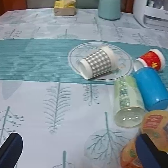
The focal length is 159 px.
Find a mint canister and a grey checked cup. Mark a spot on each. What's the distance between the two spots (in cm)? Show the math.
Mint canister: pixel (109, 5), depth ~ 72.0 cm
Grey checked cup: pixel (98, 62), depth ~ 42.3 cm
Offset in the image plane ~ 37.2 cm
Depth offset = 72.0 - 42.3 = 29.7 cm
Distance = sqrt(offset in the image plane**2 + depth offset**2) = sqrt(37.2**2 + 29.7**2) = 47.6 cm
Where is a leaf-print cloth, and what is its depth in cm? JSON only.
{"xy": [32, 106], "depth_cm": 38.4}
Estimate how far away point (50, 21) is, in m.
0.739
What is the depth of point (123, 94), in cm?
34.4
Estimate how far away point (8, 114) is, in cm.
36.5
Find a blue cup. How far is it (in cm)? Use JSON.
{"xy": [152, 89], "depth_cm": 36.2}
